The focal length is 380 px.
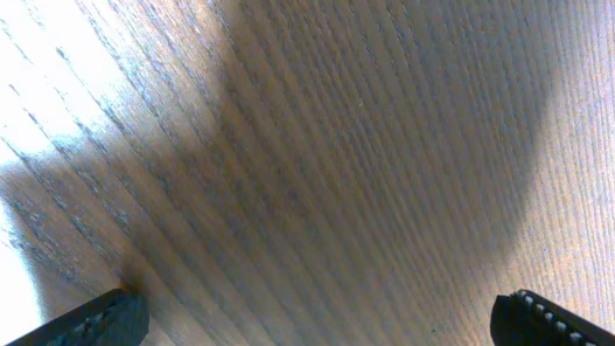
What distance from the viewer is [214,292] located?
0.352 ft

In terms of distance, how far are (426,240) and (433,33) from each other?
68 millimetres

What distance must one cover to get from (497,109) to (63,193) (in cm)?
12.7

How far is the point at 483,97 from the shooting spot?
121 millimetres

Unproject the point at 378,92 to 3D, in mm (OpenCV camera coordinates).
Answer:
(20, -23, 107)

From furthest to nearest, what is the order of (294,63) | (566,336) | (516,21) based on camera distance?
1. (516,21)
2. (294,63)
3. (566,336)

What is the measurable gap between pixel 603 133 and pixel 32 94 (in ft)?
0.623

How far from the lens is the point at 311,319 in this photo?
0.123 metres

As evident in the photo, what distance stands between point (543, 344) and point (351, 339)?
0.224ft

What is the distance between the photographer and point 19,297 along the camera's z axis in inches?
3.53

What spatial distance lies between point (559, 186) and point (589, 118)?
1.12 inches

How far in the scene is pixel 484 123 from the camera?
0.408 ft

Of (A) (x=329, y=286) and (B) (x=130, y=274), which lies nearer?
(B) (x=130, y=274)

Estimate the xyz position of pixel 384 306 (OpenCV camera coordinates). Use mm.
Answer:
(27, 47, 133)

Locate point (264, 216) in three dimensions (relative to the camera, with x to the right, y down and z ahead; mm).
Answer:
(-12, 12, 106)

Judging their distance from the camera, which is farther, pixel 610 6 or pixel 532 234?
pixel 532 234

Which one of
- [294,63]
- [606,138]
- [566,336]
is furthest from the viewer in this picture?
[606,138]

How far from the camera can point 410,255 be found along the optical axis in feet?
0.426

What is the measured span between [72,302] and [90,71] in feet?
0.184

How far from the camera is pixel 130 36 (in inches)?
3.23

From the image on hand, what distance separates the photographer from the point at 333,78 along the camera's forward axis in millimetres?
101

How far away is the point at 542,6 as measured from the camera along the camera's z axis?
11.9cm

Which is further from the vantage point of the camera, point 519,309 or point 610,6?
point 610,6
